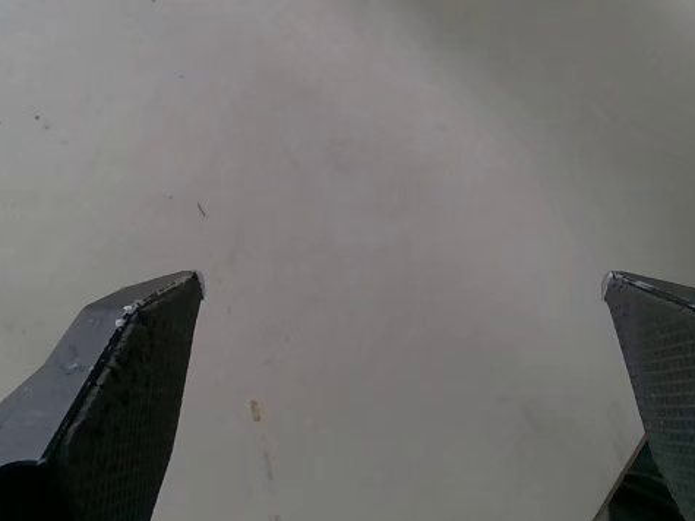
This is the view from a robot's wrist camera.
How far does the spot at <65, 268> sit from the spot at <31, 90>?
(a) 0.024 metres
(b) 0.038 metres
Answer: (b) 0.038 metres
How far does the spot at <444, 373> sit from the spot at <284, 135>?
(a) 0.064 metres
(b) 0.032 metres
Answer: (a) 0.064 metres
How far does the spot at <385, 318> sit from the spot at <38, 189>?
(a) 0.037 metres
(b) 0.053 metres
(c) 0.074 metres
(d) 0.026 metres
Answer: (c) 0.074 metres
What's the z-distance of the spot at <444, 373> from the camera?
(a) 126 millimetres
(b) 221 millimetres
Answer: (a) 126 millimetres
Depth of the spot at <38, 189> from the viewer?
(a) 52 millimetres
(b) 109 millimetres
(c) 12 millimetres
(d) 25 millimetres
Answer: (b) 109 millimetres
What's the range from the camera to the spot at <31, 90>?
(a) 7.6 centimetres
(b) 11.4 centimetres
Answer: (b) 11.4 centimetres
